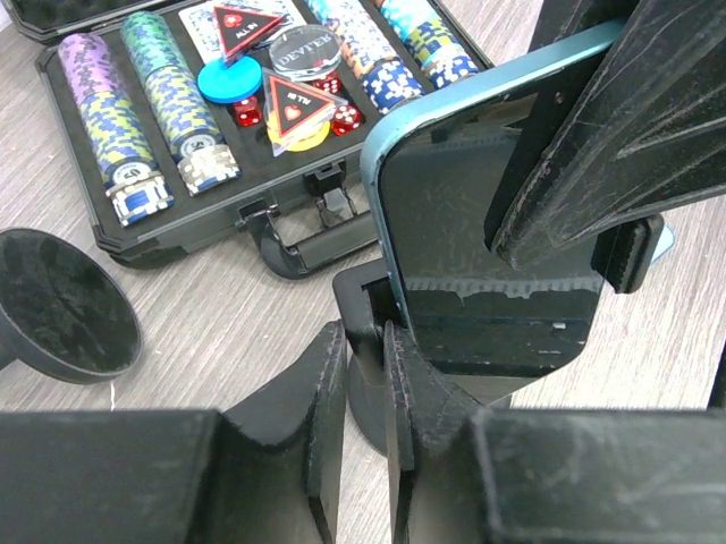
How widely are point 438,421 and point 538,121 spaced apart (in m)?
0.067

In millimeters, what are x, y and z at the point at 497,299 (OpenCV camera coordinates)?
(40, 8, 145)

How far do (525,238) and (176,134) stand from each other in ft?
1.009

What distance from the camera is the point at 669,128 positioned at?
10.0 centimetres

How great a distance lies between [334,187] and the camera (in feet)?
1.234

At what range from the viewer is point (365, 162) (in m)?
0.098

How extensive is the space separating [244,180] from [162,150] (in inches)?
2.73

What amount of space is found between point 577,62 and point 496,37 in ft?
1.464

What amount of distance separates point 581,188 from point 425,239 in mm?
37

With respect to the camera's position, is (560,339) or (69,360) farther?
(69,360)

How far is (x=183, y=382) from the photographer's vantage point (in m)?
0.352

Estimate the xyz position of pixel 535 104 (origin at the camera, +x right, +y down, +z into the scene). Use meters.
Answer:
(0.035, -0.034, 0.099)

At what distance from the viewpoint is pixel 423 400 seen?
8.6 cm

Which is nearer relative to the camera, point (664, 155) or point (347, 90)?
point (664, 155)

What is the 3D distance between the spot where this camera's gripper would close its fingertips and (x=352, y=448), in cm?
21.1

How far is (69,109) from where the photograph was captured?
1.250 ft

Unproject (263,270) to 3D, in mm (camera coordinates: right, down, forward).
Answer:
(-77, -1, 386)

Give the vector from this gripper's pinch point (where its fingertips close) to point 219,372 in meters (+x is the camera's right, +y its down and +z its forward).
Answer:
(-0.103, 0.054, 0.206)

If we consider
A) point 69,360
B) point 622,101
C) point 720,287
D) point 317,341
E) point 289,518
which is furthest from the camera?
point 720,287

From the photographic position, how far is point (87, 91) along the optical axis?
0.369 m

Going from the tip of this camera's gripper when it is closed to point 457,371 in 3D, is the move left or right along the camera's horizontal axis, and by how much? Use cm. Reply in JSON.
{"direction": "right", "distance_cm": 3.2}

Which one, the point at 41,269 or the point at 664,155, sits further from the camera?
the point at 41,269

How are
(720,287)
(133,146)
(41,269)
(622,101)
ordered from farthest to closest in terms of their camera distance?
(720,287)
(133,146)
(41,269)
(622,101)

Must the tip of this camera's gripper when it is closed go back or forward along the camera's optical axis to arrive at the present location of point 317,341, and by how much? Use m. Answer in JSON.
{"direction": "back", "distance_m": 0.023}

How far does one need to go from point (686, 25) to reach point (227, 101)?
1.140ft

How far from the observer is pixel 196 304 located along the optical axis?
375 mm

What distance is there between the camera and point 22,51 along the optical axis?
0.474 m
